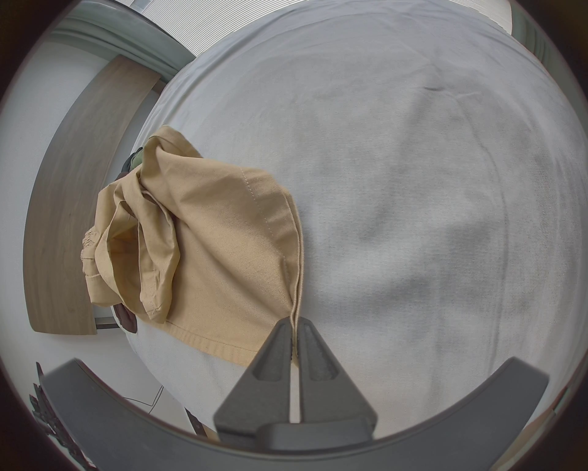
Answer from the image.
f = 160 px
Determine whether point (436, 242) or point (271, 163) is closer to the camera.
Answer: point (436, 242)
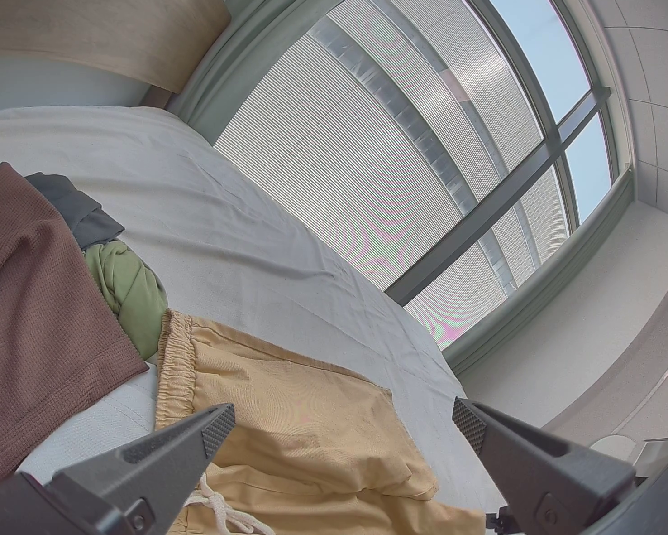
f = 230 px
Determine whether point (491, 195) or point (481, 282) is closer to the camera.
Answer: point (491, 195)
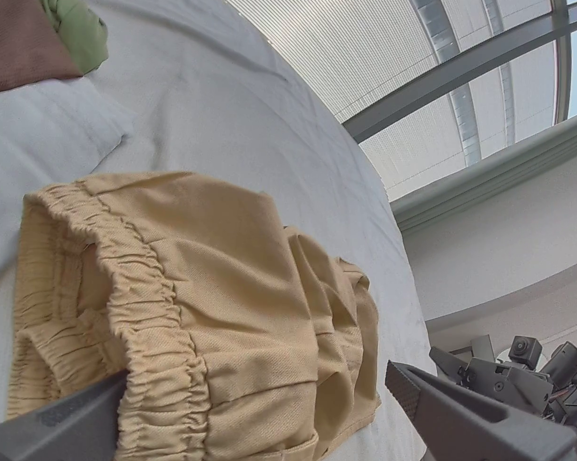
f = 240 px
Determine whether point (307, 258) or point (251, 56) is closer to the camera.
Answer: point (307, 258)
